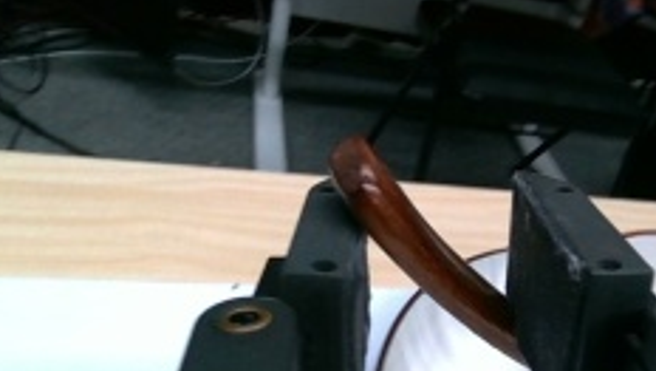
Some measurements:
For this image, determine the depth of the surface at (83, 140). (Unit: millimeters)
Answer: 1324
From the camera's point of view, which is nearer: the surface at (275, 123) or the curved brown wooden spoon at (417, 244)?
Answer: curved brown wooden spoon at (417, 244)
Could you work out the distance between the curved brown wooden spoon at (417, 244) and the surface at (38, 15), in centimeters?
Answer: 176.0
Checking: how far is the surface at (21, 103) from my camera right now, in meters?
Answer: 1.383
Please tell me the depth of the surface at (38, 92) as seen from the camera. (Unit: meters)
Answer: 1.435
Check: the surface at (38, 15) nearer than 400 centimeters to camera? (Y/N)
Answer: Y
